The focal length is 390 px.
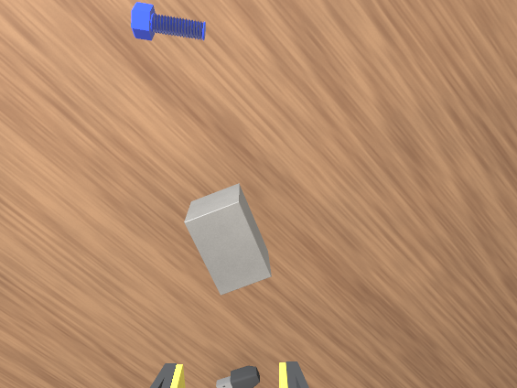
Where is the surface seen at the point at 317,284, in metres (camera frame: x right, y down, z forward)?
(0.043, 0.066, 0.277)

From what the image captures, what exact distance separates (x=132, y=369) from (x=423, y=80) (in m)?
0.29

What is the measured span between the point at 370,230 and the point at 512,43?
142 mm

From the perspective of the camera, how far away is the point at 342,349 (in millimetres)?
297

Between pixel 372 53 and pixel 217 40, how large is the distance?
91mm

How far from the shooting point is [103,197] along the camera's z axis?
249 millimetres

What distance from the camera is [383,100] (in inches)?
9.33

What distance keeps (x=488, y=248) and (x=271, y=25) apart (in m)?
0.21

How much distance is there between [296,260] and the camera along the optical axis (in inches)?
10.64

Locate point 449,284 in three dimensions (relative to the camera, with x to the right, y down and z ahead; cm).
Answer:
(14.1, 6.7, 28.2)

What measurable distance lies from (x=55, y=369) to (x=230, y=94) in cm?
24.0

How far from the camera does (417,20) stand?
0.22 m

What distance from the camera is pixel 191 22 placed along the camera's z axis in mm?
210

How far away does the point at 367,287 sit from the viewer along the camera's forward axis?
28.0 centimetres

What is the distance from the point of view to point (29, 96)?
228 millimetres

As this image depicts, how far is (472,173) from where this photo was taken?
0.26 metres

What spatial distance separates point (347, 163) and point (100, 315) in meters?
0.20

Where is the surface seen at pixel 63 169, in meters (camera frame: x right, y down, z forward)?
(-0.120, -0.015, 0.242)
